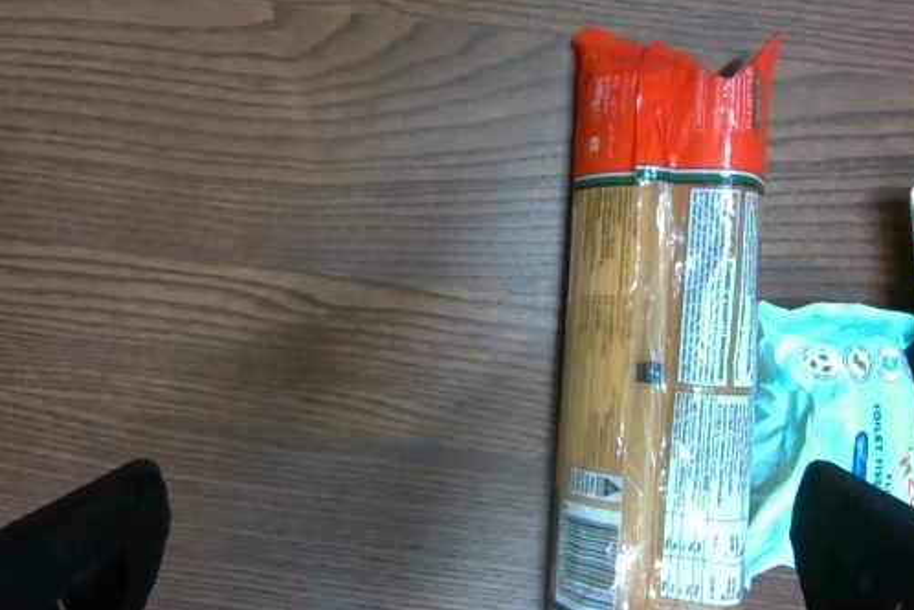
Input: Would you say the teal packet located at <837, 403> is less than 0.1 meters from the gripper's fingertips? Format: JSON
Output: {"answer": false}
